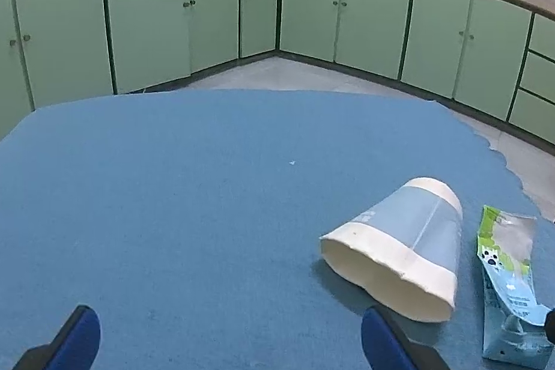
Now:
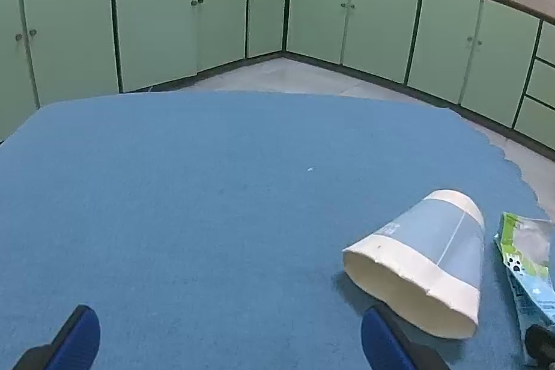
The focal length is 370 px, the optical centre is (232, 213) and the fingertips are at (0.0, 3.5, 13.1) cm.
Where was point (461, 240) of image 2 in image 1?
[437, 225]
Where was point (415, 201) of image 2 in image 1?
[392, 190]
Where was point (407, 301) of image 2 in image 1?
[385, 286]
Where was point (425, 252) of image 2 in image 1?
[400, 237]
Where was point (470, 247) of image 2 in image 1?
[446, 232]
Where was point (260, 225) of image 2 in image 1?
[242, 217]
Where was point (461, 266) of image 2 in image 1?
[437, 250]
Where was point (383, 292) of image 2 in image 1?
[361, 278]
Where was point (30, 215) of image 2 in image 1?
[24, 215]
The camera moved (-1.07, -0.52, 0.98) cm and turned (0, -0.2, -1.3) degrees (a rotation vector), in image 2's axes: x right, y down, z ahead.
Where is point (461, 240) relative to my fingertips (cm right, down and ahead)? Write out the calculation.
Match in image 1: (437, 225)
Lens distortion: too large to triangulate
Depth ≈ 17.8 cm
Right of the camera ≈ 12.9 cm
Down from the camera ≈ 1.5 cm
From the fingertips = (right, down, depth) - fingertips = (12.9, 1.5, 17.8) - (0.0, 3.5, 13.1) = (12.9, -2.0, 4.7) cm
Between the fingers? no
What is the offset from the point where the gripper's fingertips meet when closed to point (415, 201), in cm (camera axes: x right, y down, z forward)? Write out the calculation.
Match in image 1: (392, 190)
Lens distortion: too large to triangulate
Depth ≈ 26.8 cm
Right of the camera ≈ 14.6 cm
Down from the camera ≈ -1.0 cm
From the fingertips = (right, down, depth) - fingertips = (14.6, -1.0, 26.8) - (0.0, 3.5, 13.1) = (14.6, -4.5, 13.7) cm
Between the fingers? no
